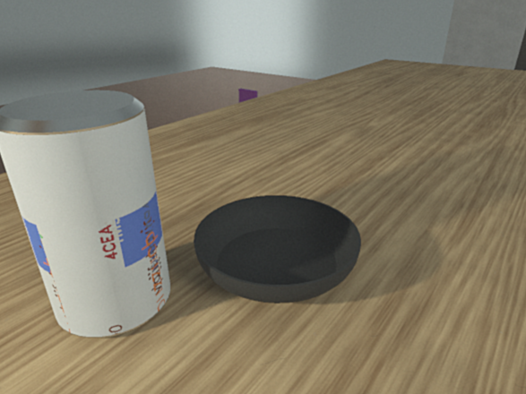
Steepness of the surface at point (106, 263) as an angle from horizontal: 90 deg
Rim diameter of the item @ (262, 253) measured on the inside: 4.1 inches
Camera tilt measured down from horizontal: 27 deg
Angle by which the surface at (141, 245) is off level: 90 deg
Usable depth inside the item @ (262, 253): 0.9 inches
